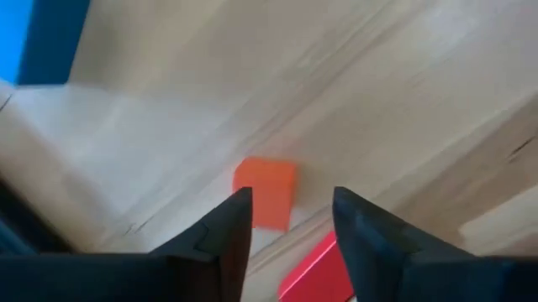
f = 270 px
Relative to where the jaws point in the wrist view, the red block at (315, 269) is 0.072 m down.
For the fingers to line up with the red block at (315, 269), the hand should shift 0.018 m right.
Along where the gripper points, the separation between its tips and the red block at (315, 269) is 0.040 m.
